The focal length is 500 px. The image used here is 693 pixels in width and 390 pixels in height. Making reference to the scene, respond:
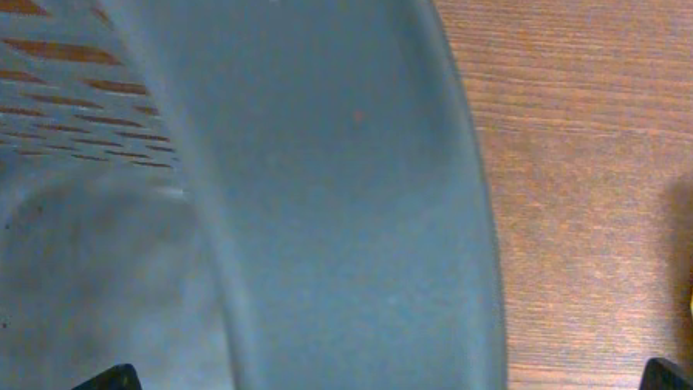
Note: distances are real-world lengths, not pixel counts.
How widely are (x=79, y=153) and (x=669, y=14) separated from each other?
1.166 feet

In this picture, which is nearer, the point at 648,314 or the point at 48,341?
the point at 648,314

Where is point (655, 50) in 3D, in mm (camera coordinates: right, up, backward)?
(189, 89, -291)

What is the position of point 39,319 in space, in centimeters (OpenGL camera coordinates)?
(-18.3, -7.5, -31.5)

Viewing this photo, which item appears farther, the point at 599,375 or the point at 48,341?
the point at 48,341

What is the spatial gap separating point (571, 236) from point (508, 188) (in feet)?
0.158

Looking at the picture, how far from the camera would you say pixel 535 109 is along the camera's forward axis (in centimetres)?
30.1

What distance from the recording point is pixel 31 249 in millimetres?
318

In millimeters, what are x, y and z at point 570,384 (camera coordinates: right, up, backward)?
(135, -115, -288)

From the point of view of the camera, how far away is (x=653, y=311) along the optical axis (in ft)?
0.925

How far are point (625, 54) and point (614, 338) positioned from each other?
17.3 cm

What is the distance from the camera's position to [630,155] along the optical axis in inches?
11.41

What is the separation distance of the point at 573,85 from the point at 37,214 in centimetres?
33.4

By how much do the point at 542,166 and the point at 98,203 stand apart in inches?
10.60

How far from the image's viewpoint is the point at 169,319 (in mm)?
305

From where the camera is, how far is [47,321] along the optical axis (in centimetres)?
31.5

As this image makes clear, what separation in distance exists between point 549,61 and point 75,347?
0.336 metres

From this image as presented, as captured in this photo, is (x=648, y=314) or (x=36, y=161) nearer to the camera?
(x=648, y=314)

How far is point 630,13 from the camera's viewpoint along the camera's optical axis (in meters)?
0.295

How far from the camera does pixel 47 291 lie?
316 mm

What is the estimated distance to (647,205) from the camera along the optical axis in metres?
0.286
